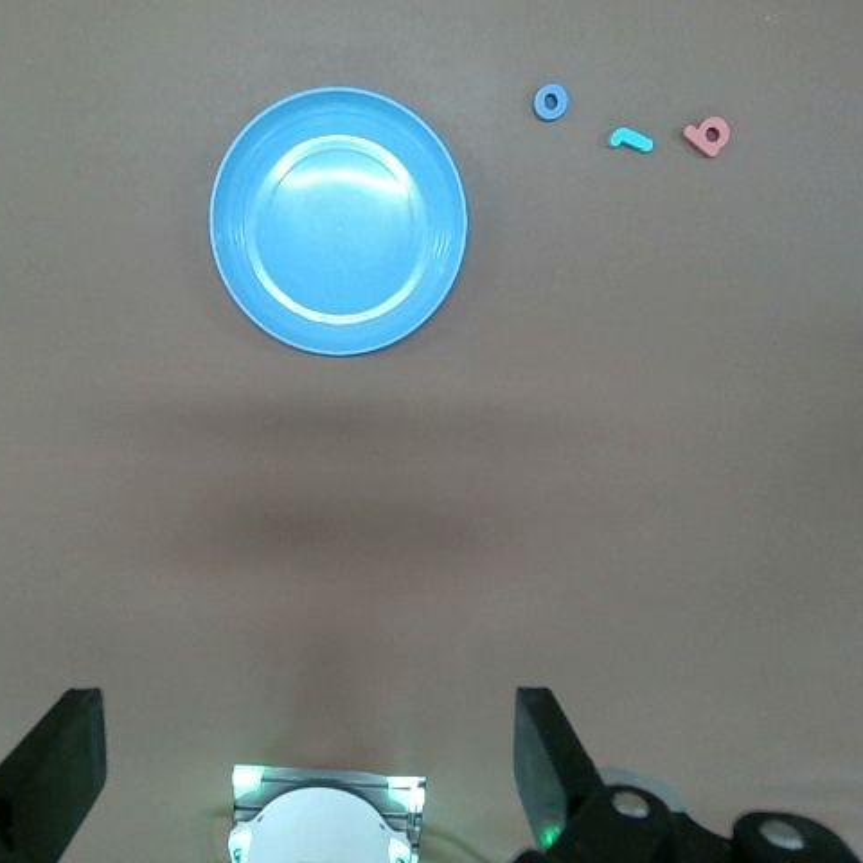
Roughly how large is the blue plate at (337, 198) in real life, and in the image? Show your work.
Real size ≈ 19.8 cm
Opposite edges: (338, 88), (338, 355)
Size in the image = 355 − 88 = 267 px
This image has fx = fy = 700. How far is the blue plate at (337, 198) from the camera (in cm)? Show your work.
Depth = focal length × real size ÷ size in the image = 700 × 19.8 ÷ 267 = 51.9 cm
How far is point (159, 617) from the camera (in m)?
0.656
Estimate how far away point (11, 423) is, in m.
0.605
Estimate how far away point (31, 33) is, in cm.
52.0
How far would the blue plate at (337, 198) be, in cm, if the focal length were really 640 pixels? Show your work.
Depth = focal length × real size ÷ size in the image = 640 × 19.8 ÷ 267 = 47.5 cm
